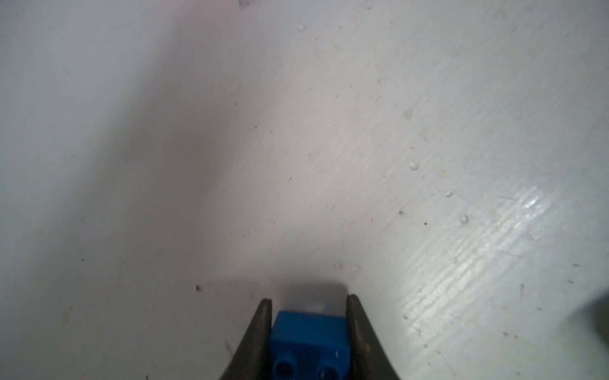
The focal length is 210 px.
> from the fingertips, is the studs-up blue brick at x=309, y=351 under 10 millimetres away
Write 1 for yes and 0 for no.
0
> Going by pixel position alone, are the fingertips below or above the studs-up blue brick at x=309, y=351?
above
